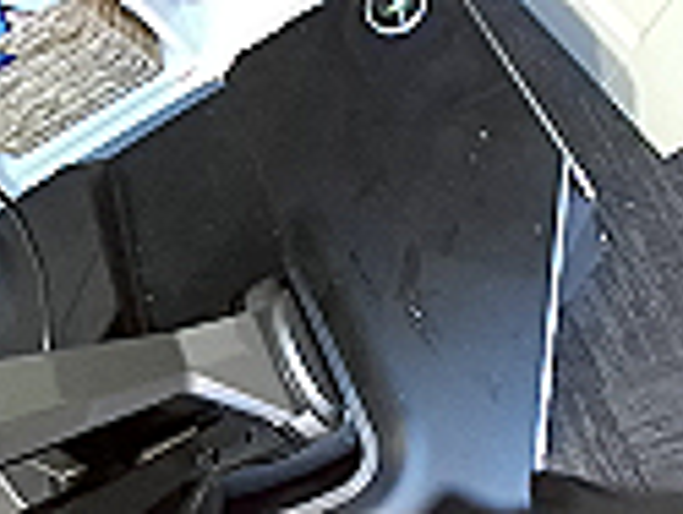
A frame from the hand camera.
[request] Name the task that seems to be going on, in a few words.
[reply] Unclear, perhaps moving over a dark work surface.
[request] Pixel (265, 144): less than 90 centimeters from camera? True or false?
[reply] True
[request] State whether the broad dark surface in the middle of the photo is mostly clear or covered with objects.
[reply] The broad dark surface is mostly clear, with only small specks and marks on it.
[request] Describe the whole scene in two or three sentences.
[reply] A blurry, tilted view shows a broad, dark, slightly shiny surface with a pale round emblem near the top. A tan, textured item sits in a white and light blue area at the upper left, and a grey object with a curved metallic edge is at the lower left. Dark streaked flooring and a pale cream object are visible on the right.
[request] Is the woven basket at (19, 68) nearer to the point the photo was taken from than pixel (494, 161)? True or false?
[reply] False
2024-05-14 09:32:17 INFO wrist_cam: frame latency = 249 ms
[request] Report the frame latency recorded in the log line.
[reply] The recorded frame latency is 249 ms.
